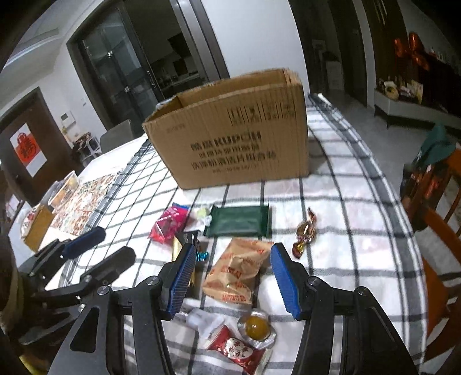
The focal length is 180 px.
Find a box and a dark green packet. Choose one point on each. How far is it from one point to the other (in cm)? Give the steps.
Box: at (241, 129), depth ≈ 21.6 cm
Dark green packet: at (248, 220), depth ≈ 23.0 cm
Offset across the image ≈ 11.8 cm
Depth offset = 23.0 − 21.6 = 1.4 cm
Total distance = √(offset across the image² + depth offset²) = √(11.8² + 1.4²) = 11.9 cm
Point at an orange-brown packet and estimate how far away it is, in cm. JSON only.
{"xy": [229, 280], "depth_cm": 15.5}
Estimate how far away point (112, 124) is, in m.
1.629
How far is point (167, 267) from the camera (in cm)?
9.0
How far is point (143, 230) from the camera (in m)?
0.295
